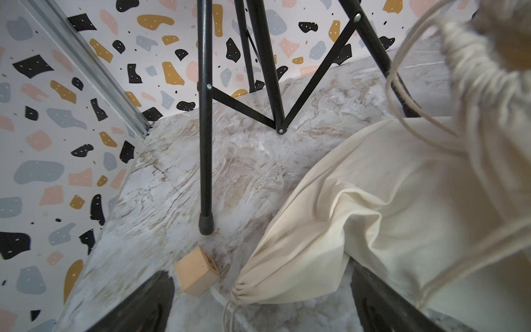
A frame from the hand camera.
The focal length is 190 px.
Looking down the gripper's axis, how far ahead of the tips is the wooden cube? Tell me briefly. Answer: The wooden cube is 0.053 m ahead.
does the gripper need to shift left to line up with the wooden cube
Return a boolean. Answer: true
